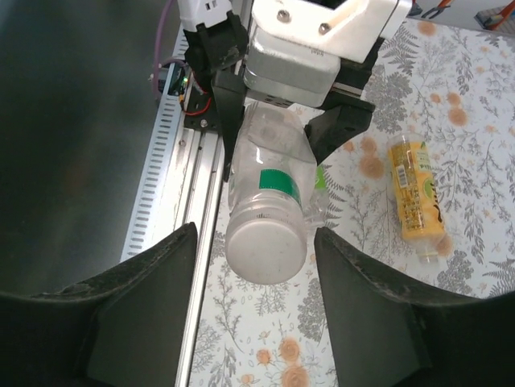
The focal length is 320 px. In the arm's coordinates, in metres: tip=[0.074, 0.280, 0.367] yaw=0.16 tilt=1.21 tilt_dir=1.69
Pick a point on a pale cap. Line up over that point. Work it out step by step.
Pale cap: pixel (265, 246)
Spot straight below the gripper: (255, 232)
Gap right in the picture ~ 0.005 m
Gap up in the picture ~ -0.007 m
Picture right, in the arm's axes = (cos(yaw), sin(yaw)) = (cos(0.16), sin(0.16)) = (0.987, 0.159)
Picture up, in the arm's axes = (-sin(yaw), cos(yaw)) = (-0.159, 0.987)
Move = gap right * picture right + gap up * picture up = 0.005 * (0.987, 0.159) + (-0.007) * (-0.159, 0.987) = (0.006, -0.006) m
New position = tip + move = (0.074, 0.280) + (0.006, -0.006) = (0.080, 0.274) m
Distance to move = sqrt(0.006**2 + (-0.006)**2) = 0.008 m
Lined up to begin with (within 0.02 m)? 0.008 < 0.02, so yes
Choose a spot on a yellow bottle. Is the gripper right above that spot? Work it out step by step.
Yellow bottle: pixel (414, 193)
Spot straight below the gripper: (255, 232)
Gap right in the picture ~ 0.280 m
Gap up in the picture ~ 0.130 m
Picture right, in the arm's axes = (cos(yaw), sin(yaw)) = (cos(0.16), sin(0.16)) = (0.987, 0.159)
Picture up, in the arm's axes = (-sin(yaw), cos(yaw)) = (-0.159, 0.987)
Move = gap right * picture right + gap up * picture up = 0.280 * (0.987, 0.159) + 0.130 * (-0.159, 0.987) = (0.256, 0.173) m
New position = tip + move = (0.074, 0.280) + (0.256, 0.173) = (0.330, 0.453) m
Distance to move = sqrt(0.256**2 + 0.173**2) = 0.309 m
Lined up (within 0.02 m)? 0.309 >= 0.02, so no
